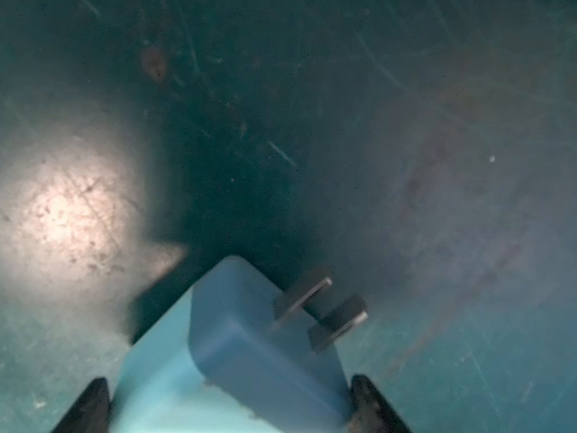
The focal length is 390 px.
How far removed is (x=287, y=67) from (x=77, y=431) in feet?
0.281

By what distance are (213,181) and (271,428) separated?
52 millimetres

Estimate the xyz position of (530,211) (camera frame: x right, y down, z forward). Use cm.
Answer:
(6.0, -0.2, 11.3)

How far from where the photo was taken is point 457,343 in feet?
0.424

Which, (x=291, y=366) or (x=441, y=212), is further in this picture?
(x=441, y=212)

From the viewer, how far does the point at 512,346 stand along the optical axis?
13.4 cm

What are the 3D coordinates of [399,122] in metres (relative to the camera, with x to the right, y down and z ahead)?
(0.025, -0.021, 0.095)

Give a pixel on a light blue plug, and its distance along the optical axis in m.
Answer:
(231, 386), 0.079 m

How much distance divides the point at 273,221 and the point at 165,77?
42 mm

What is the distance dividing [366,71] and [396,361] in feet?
0.269

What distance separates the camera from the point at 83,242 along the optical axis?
0.090 m

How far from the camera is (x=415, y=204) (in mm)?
105

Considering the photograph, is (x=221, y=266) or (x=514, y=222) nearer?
(x=221, y=266)

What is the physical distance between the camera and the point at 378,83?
0.090 metres

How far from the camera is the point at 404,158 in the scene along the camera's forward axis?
0.099 meters

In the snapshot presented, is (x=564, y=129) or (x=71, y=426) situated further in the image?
(x=564, y=129)

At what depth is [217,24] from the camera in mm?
76

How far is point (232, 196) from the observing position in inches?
3.67
